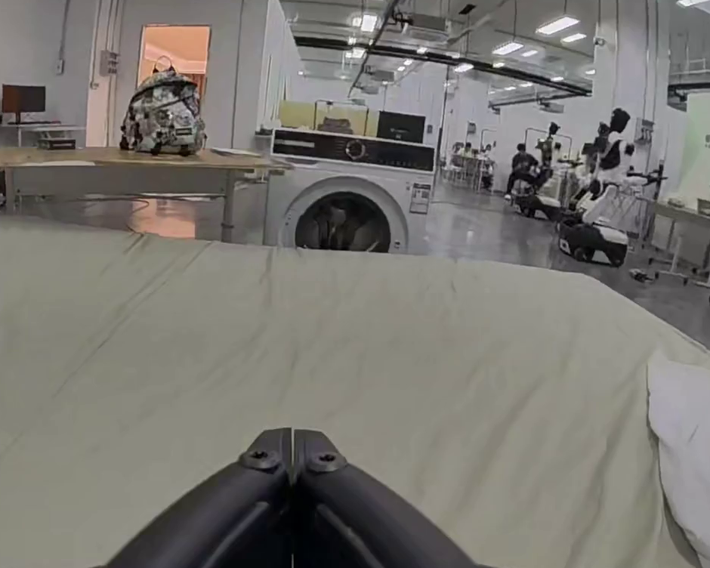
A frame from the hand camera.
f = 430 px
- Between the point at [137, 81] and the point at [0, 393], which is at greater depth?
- The point at [137, 81].
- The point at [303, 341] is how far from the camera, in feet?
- ~1.9 feet.
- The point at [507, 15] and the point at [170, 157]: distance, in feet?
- ~28.0 feet.
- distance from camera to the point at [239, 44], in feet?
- ~18.1 feet.
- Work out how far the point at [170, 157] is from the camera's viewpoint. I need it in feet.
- ~3.8 feet.
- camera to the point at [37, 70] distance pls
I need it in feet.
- ~14.2 feet.
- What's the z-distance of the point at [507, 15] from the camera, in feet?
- ~23.4 feet.
